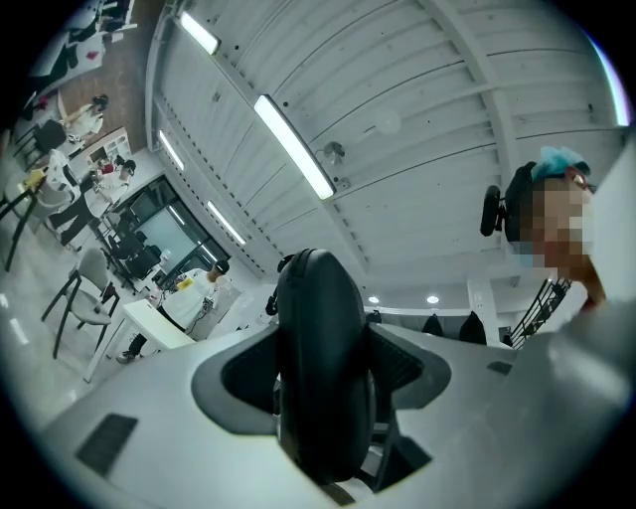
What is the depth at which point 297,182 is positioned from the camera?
1.92m

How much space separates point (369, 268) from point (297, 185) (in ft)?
5.50

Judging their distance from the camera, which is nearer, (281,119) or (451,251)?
(281,119)

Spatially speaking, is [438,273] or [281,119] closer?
[281,119]

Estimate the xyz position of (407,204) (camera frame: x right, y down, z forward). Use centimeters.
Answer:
(94.8, -53.5, 148.0)

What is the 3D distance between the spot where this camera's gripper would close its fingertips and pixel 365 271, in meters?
2.31

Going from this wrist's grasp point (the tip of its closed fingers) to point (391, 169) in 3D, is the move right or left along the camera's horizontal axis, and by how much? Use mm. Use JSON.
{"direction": "right", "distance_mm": 688}

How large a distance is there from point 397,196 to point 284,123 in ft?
4.37

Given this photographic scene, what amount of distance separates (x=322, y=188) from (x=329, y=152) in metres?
0.36

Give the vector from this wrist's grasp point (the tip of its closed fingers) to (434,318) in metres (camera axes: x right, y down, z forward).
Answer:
(0.743, 0.384, 0.704)

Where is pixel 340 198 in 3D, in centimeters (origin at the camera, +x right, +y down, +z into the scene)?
(23.6, -68.6, 181.6)

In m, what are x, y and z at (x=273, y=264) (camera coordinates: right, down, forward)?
(-1.332, 0.336, 4.075)

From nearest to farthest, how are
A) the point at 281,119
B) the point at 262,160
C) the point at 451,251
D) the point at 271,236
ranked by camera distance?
the point at 281,119, the point at 451,251, the point at 262,160, the point at 271,236

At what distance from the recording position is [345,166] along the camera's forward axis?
1.50 metres

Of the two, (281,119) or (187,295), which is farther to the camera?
(187,295)

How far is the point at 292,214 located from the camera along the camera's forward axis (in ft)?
7.82

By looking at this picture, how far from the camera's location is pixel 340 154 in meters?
1.09

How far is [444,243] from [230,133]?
336.1 cm

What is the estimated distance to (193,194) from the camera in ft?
11.46

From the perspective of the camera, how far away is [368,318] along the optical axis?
1083 millimetres

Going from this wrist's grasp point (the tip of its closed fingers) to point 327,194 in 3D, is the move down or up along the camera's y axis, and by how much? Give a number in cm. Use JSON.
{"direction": "up", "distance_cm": 63.2}

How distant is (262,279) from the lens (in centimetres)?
487.3

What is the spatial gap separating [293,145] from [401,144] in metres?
1.00

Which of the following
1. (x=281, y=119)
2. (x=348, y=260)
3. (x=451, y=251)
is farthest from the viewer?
(x=348, y=260)

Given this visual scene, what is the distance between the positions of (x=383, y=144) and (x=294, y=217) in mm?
1659

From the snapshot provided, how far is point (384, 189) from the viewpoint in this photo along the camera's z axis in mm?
1497

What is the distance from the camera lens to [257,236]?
3.15 meters
